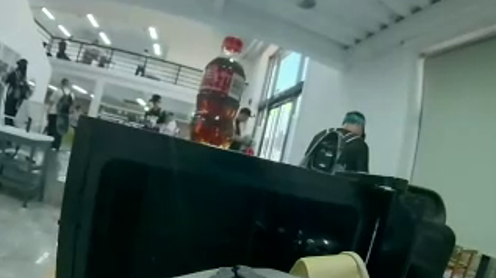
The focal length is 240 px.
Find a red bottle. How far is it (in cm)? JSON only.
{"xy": [224, 77], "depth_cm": 29.7}
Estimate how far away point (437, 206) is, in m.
0.790
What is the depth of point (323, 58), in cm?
285.7
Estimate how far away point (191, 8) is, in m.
2.504
